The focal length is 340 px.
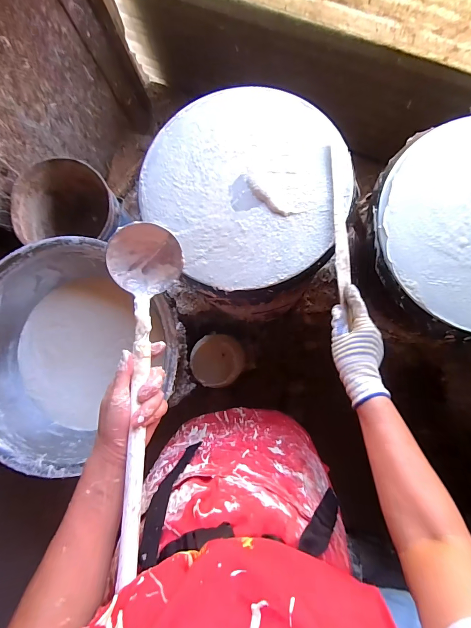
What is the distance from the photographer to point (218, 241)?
594 millimetres

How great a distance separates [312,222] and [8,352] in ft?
2.87

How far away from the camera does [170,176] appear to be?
62.4 cm

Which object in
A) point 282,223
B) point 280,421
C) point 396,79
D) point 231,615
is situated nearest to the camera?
point 231,615

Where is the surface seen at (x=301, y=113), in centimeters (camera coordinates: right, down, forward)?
(12.1, -36.9, 61.9)

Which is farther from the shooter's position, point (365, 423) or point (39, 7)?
point (39, 7)

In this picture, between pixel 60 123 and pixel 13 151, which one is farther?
pixel 60 123

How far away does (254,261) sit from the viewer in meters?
0.58

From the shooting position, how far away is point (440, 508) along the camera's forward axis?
37.6 cm

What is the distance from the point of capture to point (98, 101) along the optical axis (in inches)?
50.48

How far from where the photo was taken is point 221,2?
108.8cm

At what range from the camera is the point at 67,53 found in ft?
3.54

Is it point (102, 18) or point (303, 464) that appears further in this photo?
point (102, 18)

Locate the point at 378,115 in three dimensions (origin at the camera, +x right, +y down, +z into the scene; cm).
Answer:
(50.8, -70.6, 119.8)

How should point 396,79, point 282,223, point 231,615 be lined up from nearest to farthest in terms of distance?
point 231,615 → point 282,223 → point 396,79

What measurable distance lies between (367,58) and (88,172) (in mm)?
972

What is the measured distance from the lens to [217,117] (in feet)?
2.08

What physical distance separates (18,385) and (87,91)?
1044 mm

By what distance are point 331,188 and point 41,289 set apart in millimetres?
801

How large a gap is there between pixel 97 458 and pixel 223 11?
54.42 inches

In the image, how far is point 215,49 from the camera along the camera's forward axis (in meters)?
1.34

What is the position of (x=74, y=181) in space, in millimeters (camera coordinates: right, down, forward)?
(-573, -471, 1195)

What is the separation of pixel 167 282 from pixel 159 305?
0.31 m
